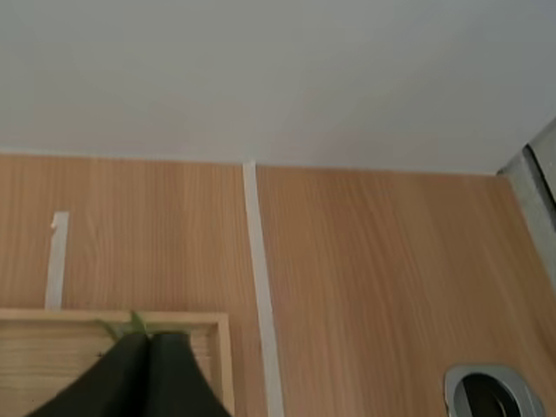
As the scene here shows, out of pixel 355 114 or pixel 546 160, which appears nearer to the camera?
pixel 355 114

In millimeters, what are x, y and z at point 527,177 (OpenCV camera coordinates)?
(241, -30, 559)

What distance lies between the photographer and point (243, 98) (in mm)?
434

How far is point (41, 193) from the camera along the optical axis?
441 mm

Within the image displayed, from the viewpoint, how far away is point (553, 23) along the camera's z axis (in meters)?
0.409

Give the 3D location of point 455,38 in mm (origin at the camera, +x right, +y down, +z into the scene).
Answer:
(128, -123, 408)

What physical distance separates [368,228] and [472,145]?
12.9 cm

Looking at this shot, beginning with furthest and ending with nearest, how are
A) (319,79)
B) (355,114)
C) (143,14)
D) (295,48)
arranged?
(355,114), (319,79), (295,48), (143,14)

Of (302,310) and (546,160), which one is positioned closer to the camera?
(302,310)

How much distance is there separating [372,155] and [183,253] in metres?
0.204

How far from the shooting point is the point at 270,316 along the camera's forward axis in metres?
0.439

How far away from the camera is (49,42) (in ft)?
1.172

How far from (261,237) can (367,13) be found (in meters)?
0.200

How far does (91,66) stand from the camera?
382mm

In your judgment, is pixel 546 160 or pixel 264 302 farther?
pixel 546 160

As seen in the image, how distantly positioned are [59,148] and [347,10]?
0.265 m

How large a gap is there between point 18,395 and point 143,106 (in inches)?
9.15

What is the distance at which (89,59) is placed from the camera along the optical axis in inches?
14.76

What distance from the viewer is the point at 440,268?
50.4 centimetres

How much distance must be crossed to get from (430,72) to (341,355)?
232 millimetres

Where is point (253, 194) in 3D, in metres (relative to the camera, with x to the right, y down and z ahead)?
(-0.023, -0.013, 0.495)

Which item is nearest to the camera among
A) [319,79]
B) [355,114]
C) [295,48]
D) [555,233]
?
[295,48]

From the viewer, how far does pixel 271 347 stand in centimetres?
42.6
